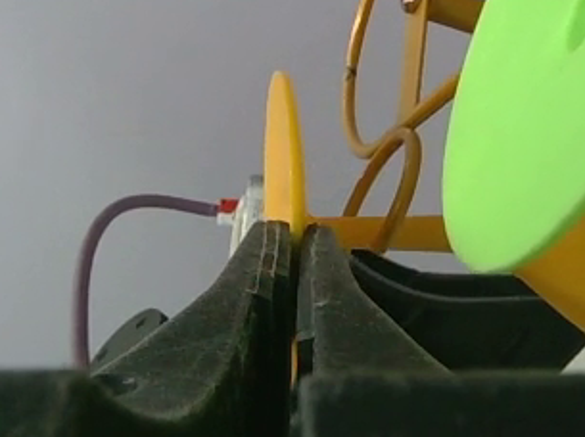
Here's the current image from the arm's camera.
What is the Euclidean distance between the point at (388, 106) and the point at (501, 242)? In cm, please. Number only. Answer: 56.1
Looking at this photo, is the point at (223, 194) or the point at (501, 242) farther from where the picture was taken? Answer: point at (223, 194)
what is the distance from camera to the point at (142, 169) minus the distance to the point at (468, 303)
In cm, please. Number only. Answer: 33.3
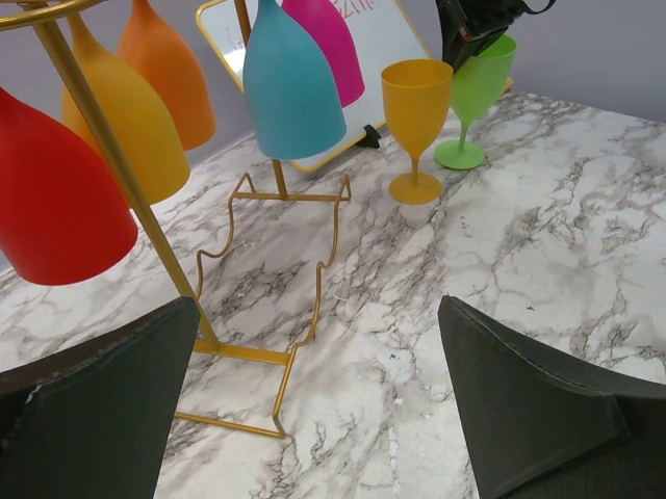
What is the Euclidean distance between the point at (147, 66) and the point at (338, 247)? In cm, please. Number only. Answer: 28.8
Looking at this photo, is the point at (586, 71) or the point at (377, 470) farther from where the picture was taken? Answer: point at (586, 71)
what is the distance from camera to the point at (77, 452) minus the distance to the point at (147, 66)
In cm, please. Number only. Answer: -24.8
